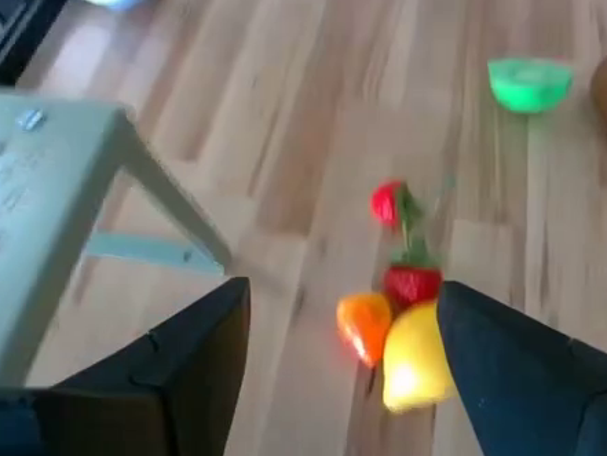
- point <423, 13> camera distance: 0.364 m
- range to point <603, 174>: 0.283 m
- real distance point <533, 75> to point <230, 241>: 0.229 m
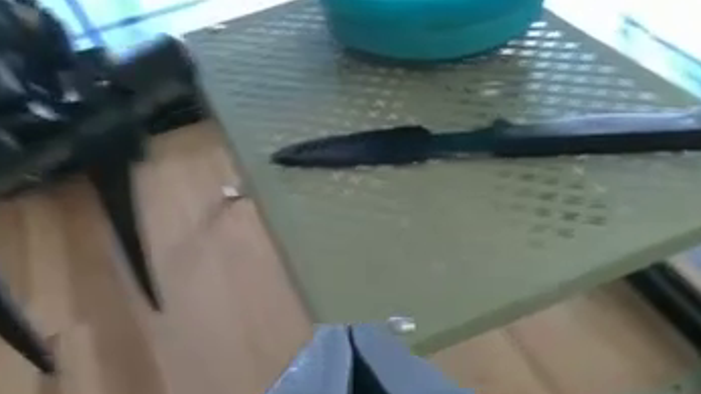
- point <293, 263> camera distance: 0.295 m
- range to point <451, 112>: 0.370 m
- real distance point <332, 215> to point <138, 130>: 0.100 m
